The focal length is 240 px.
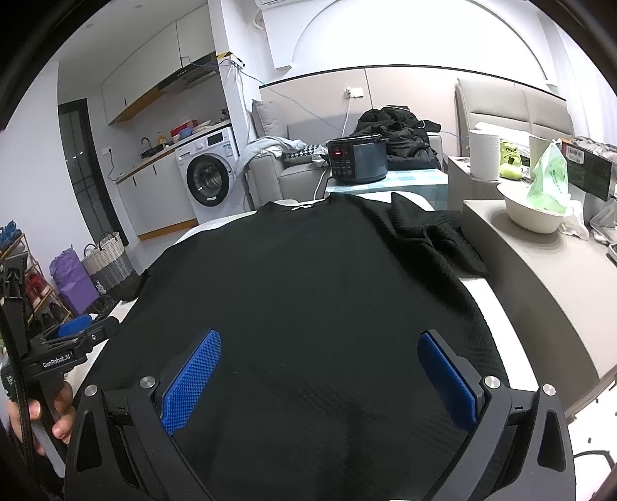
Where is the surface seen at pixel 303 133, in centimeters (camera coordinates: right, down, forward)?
(-16.6, -145.5, 228.5)

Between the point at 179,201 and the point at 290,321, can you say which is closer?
the point at 290,321

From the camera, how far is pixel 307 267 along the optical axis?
1.170ft

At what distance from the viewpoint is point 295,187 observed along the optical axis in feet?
5.616

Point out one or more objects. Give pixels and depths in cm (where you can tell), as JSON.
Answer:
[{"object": "grey counter", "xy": [540, 278]}, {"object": "white bowl", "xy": [536, 216]}, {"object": "sweater", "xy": [309, 293], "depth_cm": 30.8}]

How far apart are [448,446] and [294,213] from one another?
537 millimetres

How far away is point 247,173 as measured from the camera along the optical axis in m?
1.712

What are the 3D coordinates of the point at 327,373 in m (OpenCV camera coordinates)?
(0.009, 0.098, 0.204)

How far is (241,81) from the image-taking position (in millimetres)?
1493

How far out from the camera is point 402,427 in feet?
0.473

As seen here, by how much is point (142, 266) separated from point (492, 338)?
2722mm

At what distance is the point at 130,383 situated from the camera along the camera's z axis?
0.689 ft

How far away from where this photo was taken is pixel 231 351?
250 mm

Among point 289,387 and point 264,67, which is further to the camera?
point 264,67

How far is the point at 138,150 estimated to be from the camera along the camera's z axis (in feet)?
6.584

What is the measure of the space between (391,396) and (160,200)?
283.1 cm

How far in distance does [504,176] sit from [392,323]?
1.988 ft

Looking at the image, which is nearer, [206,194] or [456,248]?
[456,248]
